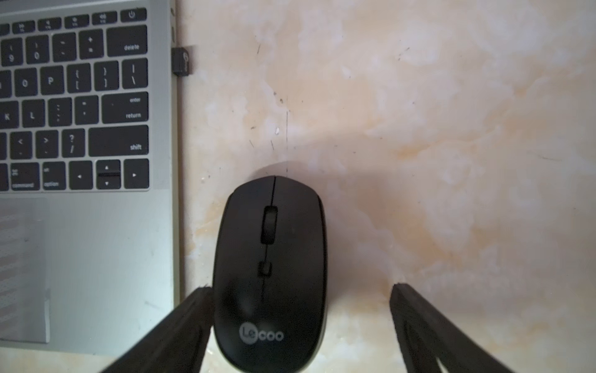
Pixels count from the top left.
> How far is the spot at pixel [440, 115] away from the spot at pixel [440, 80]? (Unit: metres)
0.019 metres
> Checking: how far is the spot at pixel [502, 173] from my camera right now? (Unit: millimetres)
114 millimetres
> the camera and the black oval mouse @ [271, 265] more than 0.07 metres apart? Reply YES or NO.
YES
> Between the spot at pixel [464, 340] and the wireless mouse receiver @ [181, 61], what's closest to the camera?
The spot at pixel [464, 340]
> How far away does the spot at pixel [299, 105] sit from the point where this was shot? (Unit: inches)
5.0 inches
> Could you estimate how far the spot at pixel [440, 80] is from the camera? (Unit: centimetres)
11.8 centimetres
